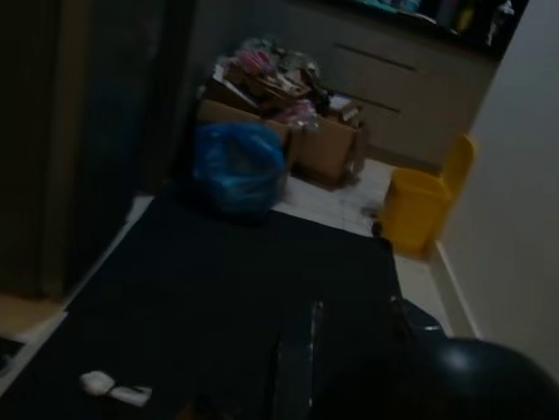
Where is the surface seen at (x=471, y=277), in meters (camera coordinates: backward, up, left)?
(-1.428, -0.192, -0.552)

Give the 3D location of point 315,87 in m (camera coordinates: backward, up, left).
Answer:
(-2.167, 0.524, -0.156)

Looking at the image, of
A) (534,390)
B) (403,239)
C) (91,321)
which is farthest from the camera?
(403,239)

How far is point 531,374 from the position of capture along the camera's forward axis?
0.10 meters

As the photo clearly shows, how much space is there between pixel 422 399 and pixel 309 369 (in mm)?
22

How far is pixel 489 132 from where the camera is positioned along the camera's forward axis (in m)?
1.59

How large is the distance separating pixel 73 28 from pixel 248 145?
0.82m

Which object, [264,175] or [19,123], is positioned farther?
[264,175]

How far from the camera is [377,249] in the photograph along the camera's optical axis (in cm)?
178.1

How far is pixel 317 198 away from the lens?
6.645ft

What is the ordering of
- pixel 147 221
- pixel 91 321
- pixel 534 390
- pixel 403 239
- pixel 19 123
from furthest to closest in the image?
pixel 403 239 > pixel 147 221 > pixel 91 321 > pixel 19 123 > pixel 534 390

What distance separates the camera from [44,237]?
107.5 cm

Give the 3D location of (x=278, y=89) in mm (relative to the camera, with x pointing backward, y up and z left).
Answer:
(-1850, 436, 4)

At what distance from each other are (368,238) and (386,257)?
0.386 ft

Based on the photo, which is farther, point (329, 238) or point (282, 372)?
point (329, 238)

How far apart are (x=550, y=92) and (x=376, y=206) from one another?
0.91 m

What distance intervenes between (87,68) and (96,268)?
0.56m

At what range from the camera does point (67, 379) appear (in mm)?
999

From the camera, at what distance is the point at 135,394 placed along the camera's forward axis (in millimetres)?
996

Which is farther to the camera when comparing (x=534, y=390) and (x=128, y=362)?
(x=128, y=362)

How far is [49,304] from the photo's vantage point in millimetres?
1161

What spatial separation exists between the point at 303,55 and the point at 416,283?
1255 mm

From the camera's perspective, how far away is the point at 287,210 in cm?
186.9
